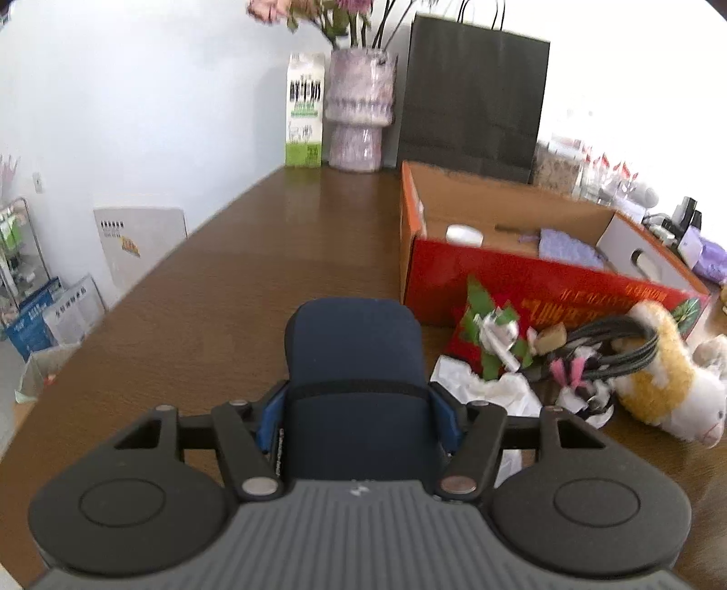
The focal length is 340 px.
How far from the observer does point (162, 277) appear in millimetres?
289

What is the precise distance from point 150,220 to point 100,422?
36.28 inches

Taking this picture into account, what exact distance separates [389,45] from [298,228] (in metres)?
0.476

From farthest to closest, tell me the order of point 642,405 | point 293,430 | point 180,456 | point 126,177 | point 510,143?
point 126,177 → point 510,143 → point 642,405 → point 293,430 → point 180,456

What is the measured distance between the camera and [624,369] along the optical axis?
0.157 metres

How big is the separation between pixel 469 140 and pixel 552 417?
0.592 m

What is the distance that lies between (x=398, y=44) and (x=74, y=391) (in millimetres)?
743

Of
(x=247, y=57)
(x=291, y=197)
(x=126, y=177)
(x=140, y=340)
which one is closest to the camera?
(x=140, y=340)

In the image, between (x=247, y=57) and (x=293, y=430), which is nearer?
(x=293, y=430)

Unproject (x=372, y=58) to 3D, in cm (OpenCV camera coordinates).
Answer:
(2.1, -42.8, 47.9)

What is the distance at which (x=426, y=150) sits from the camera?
1.887ft

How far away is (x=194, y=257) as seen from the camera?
32.3 centimetres

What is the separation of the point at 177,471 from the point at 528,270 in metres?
0.235

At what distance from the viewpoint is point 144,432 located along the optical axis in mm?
76

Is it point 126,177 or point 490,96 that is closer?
point 490,96

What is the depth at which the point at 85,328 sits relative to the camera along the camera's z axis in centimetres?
103.9

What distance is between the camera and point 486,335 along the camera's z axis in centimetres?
21.0

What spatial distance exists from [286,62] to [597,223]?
0.687 m

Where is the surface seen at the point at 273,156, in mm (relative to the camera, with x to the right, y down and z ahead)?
(-205, -348, 732)

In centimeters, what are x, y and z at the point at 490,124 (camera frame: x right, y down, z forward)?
(23.7, -32.8, 52.4)

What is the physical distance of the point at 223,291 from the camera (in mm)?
279

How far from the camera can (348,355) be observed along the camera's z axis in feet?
0.467
